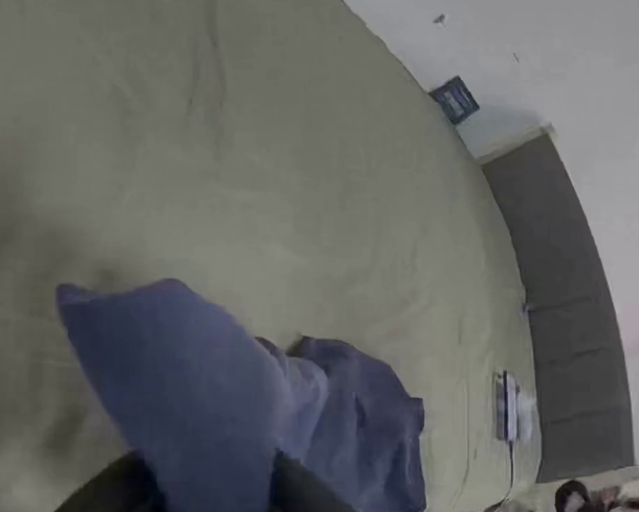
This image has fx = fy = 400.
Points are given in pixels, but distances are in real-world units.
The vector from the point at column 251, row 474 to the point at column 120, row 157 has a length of 25 cm.
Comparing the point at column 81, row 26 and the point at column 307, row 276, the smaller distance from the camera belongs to the point at column 81, row 26.
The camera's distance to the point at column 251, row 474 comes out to 8 cm.
